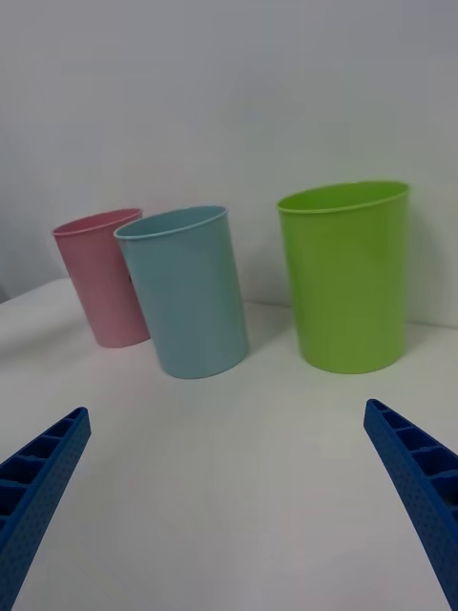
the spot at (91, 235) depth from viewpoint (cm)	58.9
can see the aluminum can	no
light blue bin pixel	(186, 291)
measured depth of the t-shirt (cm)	not found
